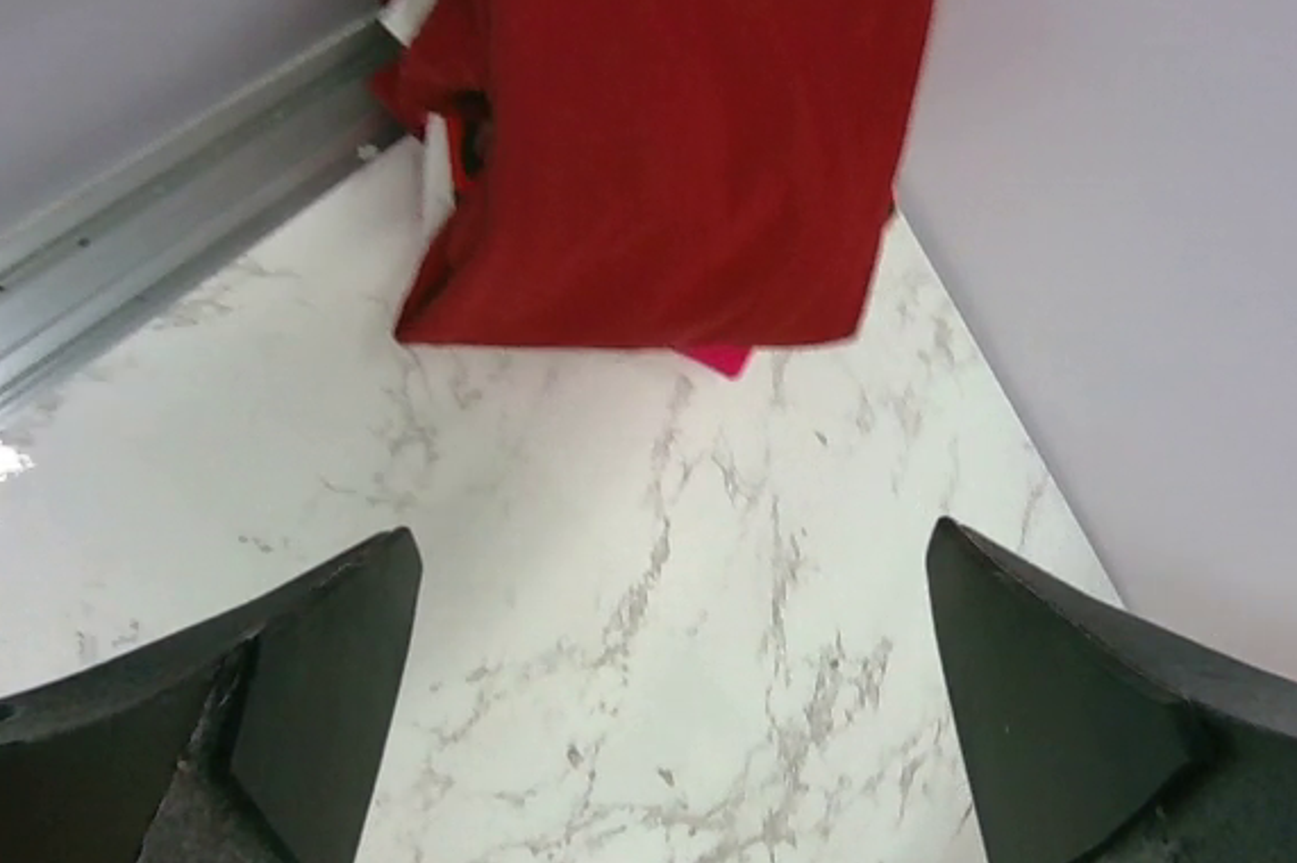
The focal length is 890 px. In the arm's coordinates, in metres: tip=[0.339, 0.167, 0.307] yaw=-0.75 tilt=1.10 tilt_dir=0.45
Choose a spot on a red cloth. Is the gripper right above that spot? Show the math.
Red cloth: pixel (693, 60)
Going straight down, the gripper lands at: (289, 539)
Offset right in the image: about 0.081 m
Offset up in the image: about 0.159 m
Image right, in the arm's axes = (cos(yaw), sin(yaw)) = (cos(-0.75), sin(-0.75)) = (0.732, -0.682)
Image up, in the arm's axes = (-sin(yaw), cos(yaw)) = (0.682, 0.732)
Move = offset right * image right + offset up * image up = 0.081 * (0.732, -0.682) + 0.159 * (0.682, 0.732) = (0.168, 0.061) m
New position = tip + move = (0.339, 0.167) + (0.168, 0.061) = (0.507, 0.228) m
Length of the move = sqrt(0.168^2 + 0.061^2) = 0.179 m
Lined up (within 0.02 m)? 0.179 >= 0.02, so no
